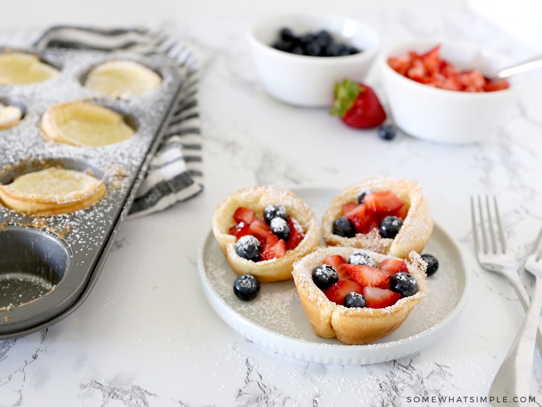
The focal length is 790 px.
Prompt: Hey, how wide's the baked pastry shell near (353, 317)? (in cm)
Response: I'd say 7.2 cm.

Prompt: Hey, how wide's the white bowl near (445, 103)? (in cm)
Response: I'd say 11.0 cm.

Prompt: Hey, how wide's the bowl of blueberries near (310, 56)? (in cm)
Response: I'd say 11.3 cm.

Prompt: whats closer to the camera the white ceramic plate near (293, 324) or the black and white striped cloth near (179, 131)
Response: The white ceramic plate, it seems.

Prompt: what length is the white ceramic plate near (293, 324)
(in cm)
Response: It measures roughly 16.2 cm.

